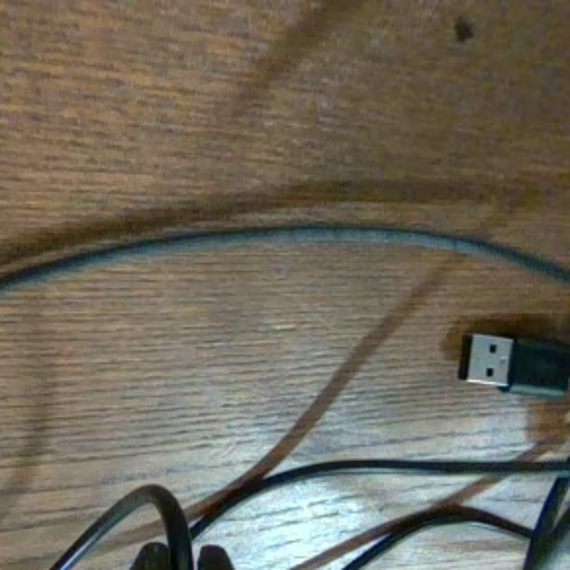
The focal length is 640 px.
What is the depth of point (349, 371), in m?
0.158
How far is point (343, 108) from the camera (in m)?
0.132
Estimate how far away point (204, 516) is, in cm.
16.4
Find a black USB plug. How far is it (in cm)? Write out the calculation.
Pixel: (523, 365)
Endpoints: (515, 390), (521, 339)
Apparent size = √((521 − 515)² + (390 − 339)²) = 51 px
Physical size ≈ 1.3 cm
Depth = focal length × physical size / apparent size = 640 × 1.3 / 51 = 16.3 cm
